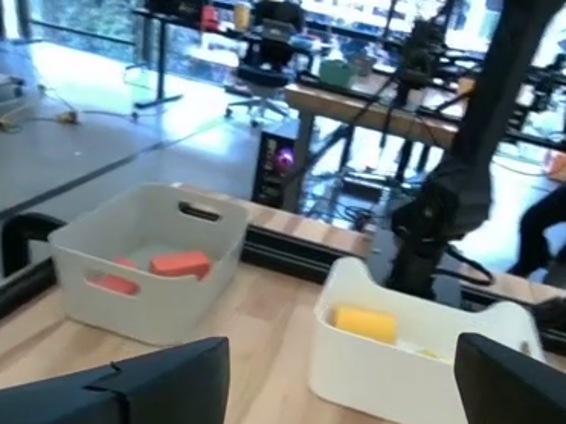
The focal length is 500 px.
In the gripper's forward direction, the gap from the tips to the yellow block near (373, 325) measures 14.9 inches.
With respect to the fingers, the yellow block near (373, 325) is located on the right.
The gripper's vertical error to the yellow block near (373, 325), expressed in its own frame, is 7.0 inches down.
